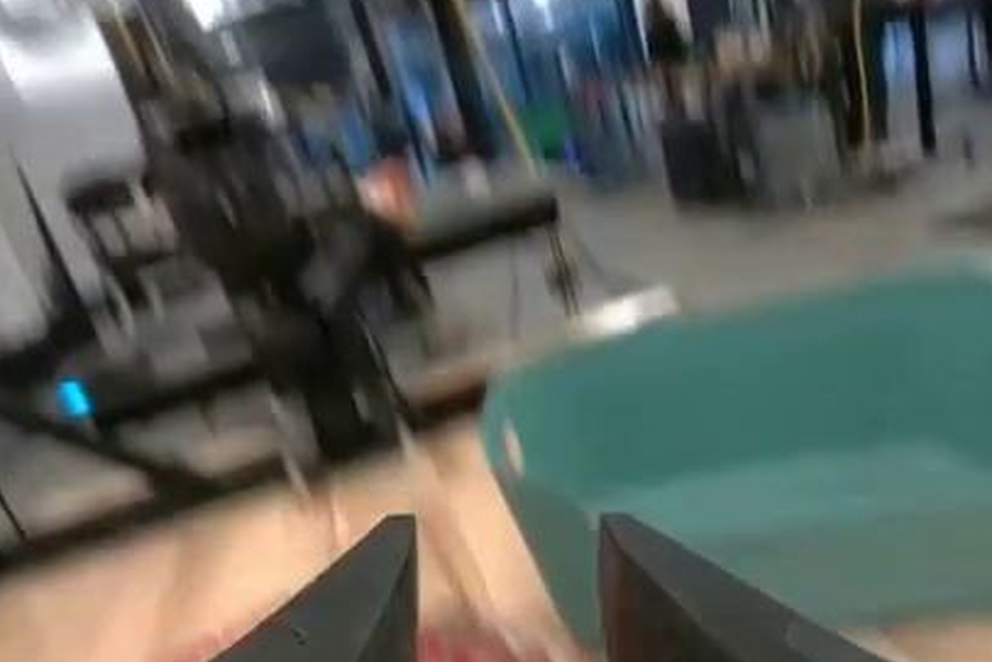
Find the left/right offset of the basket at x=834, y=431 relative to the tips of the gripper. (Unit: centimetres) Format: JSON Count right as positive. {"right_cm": 22.5}
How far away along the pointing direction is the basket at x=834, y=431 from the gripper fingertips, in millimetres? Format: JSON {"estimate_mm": 347}
